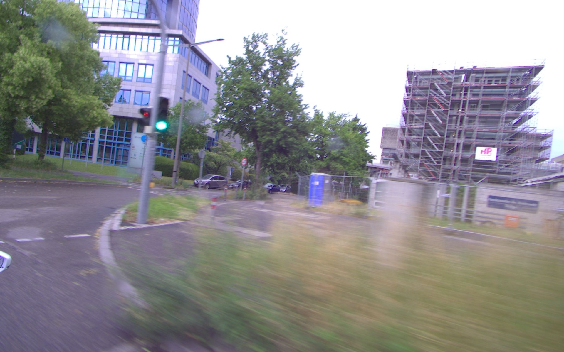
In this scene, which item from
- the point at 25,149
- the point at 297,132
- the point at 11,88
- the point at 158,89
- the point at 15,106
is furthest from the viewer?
the point at 25,149

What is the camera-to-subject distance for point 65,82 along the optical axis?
1491cm

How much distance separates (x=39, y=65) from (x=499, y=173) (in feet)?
178

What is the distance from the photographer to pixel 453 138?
4777 centimetres

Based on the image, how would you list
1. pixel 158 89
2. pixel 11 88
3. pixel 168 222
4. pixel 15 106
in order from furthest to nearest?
pixel 15 106, pixel 11 88, pixel 168 222, pixel 158 89

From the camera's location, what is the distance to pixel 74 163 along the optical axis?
3581cm

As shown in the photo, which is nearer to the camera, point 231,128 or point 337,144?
point 231,128

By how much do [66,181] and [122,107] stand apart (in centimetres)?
2740

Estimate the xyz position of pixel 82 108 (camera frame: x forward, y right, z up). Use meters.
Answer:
(14.56, -10.08, 3.64)

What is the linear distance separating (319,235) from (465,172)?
4975 cm

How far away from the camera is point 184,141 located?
2751cm

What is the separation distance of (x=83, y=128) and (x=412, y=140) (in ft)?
153

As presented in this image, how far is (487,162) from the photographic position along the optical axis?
46295 millimetres

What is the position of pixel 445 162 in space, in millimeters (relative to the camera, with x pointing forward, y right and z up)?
(49759, 27786, 3469)

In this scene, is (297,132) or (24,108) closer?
(24,108)

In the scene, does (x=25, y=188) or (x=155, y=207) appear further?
(x=25, y=188)

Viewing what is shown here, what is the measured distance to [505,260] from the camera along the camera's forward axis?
2.61 m

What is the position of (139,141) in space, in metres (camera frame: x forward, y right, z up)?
(33.87, -16.85, 4.73)

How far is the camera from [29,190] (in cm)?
1171

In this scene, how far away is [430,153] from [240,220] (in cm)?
4586

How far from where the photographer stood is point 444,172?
1956 inches

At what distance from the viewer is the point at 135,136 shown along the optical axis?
3379 centimetres

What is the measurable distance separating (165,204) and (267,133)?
34.5 feet
